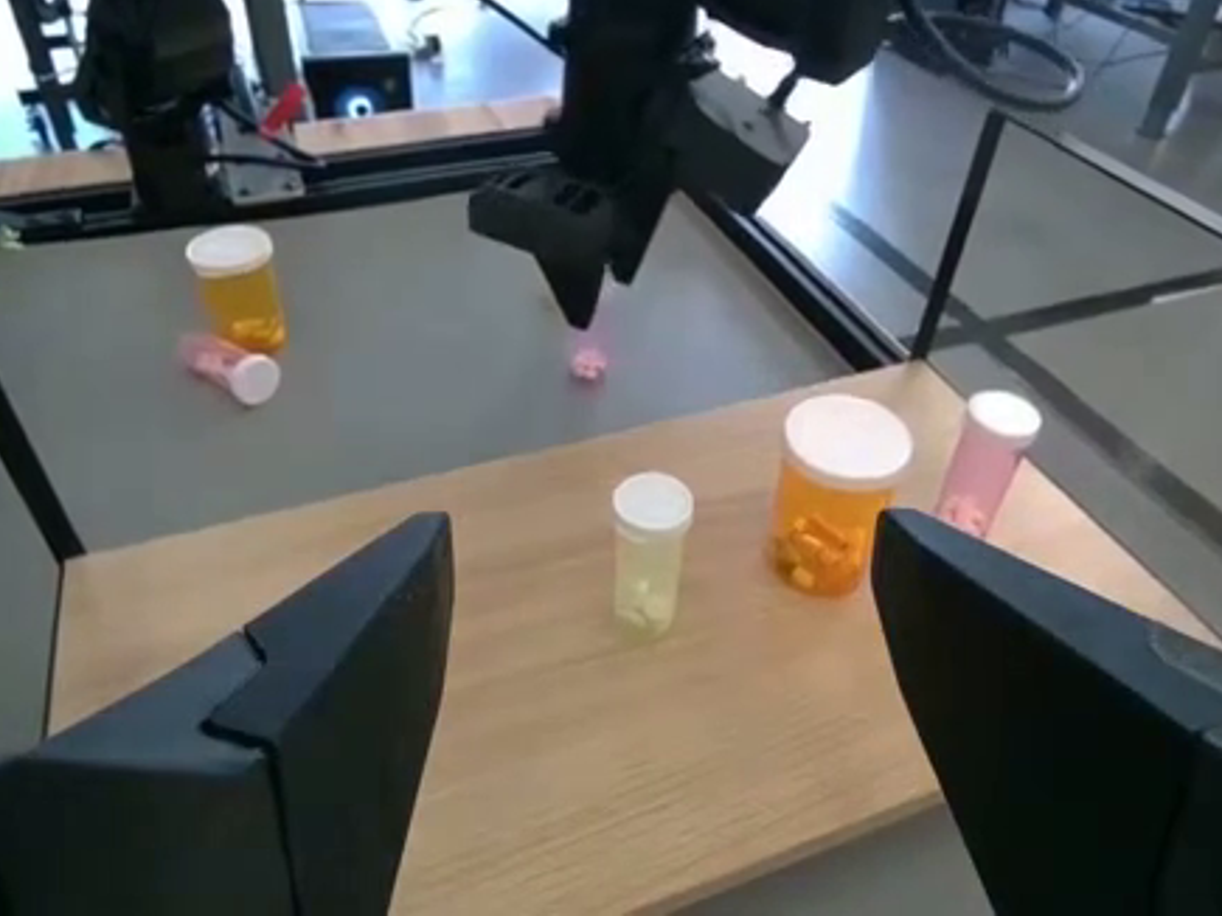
Would a stick that only spans the distance from the camera to the white cap at (849, 442) be long enough to touch the small pink bottle at (240, 369) from the camera?
no
To move the white cap at (849, 442) farther from the middle of the picture, which way would it have to go, right or left?
right
In a Ken Burns effect going from the small pink bottle at (240, 369) to the white cap at (849, 442), does the view drift left or right?
right
If this photo were flipped horizontally, which side would the small pink bottle at (240, 369) be on, left or right?
right
